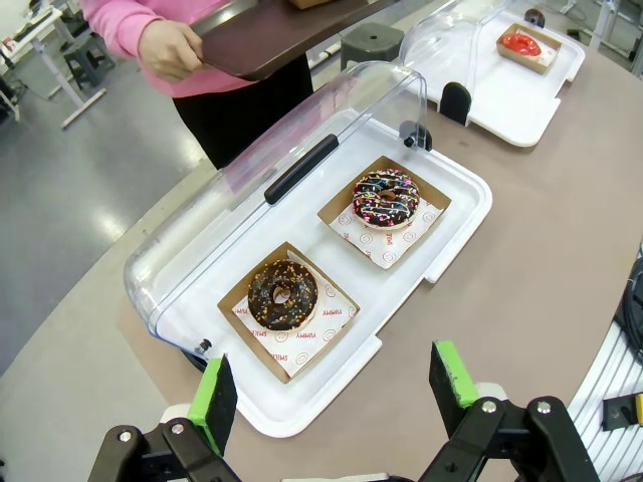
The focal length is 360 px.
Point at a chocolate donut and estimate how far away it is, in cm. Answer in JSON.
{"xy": [282, 276], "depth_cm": 46.7}
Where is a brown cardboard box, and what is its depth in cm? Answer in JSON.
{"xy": [237, 293], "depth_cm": 47.5}
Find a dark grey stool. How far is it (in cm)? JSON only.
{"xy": [87, 59], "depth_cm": 244.8}
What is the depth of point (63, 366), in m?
1.421
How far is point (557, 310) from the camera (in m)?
0.421
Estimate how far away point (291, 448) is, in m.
0.400
